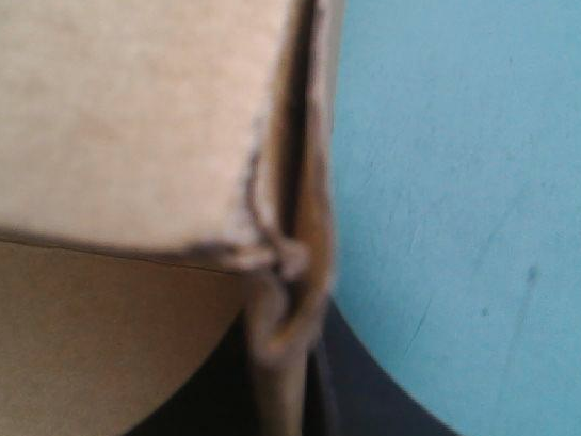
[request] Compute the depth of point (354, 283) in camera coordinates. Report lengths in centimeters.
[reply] 33.7
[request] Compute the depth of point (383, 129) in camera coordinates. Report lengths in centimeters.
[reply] 35.0
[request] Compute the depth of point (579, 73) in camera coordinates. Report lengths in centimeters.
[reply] 34.2
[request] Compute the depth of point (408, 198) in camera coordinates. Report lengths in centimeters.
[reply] 34.1
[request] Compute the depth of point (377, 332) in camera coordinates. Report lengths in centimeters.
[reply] 33.1
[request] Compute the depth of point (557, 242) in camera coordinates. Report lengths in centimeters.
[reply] 32.7
